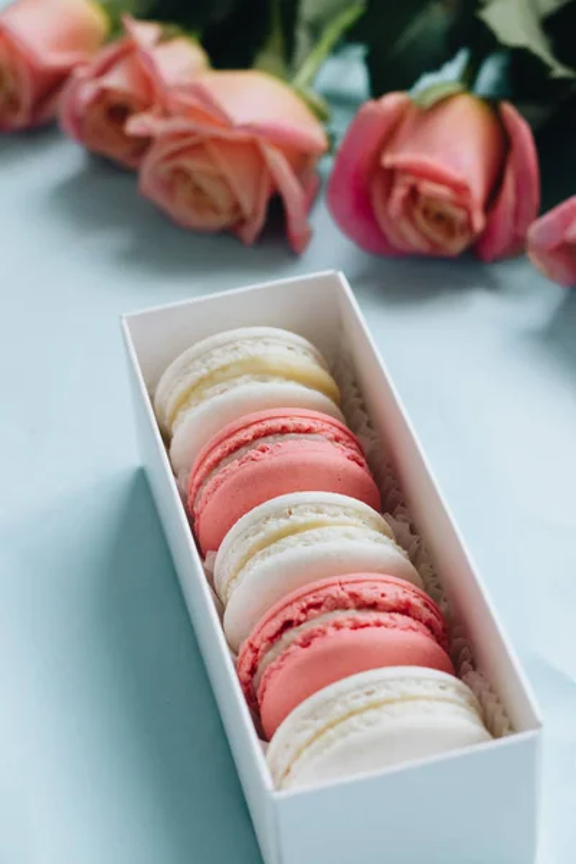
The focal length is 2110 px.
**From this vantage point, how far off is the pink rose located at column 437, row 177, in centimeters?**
58.2cm

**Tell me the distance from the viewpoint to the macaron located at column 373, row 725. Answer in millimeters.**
429mm

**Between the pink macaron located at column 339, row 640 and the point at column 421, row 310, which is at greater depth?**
The point at column 421, row 310

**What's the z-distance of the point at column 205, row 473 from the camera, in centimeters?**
49.6cm

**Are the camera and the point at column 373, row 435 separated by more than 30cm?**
Yes

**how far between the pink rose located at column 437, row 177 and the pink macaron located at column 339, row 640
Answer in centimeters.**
18.3cm

